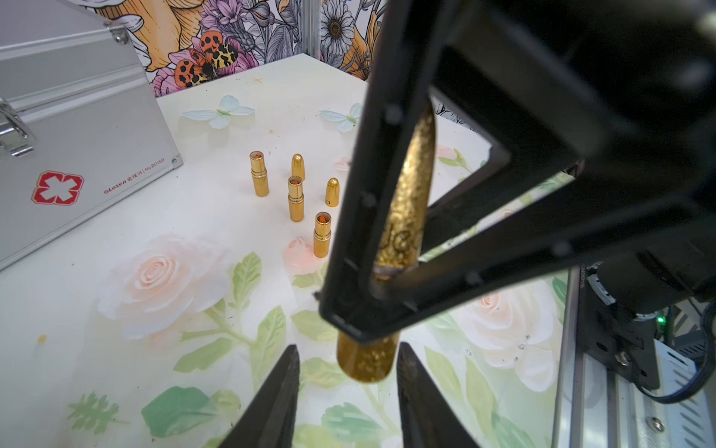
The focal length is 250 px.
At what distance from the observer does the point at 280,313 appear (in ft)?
0.847

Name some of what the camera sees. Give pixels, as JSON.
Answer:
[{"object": "lipstick", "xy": [410, 182]}]

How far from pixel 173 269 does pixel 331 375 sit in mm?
198

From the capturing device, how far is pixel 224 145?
0.415 metres

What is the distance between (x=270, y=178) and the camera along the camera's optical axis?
379 millimetres

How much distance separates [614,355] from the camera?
0.264 metres

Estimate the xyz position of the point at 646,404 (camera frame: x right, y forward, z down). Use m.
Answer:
(0.291, 0.248, 0.173)

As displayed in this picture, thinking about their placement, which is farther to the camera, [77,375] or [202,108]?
[202,108]

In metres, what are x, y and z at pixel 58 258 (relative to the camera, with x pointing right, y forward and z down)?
(-0.308, 0.265, 0.042)

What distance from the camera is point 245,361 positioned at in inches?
8.97

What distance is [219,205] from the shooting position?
336mm

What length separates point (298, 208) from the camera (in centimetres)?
32.0

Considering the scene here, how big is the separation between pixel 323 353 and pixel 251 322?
3.03 inches

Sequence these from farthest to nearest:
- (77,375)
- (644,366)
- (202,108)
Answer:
1. (202,108)
2. (644,366)
3. (77,375)

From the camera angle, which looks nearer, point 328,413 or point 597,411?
point 328,413

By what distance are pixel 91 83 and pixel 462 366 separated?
1.474ft

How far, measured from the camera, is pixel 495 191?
7.5 centimetres

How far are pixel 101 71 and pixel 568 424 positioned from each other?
0.546m
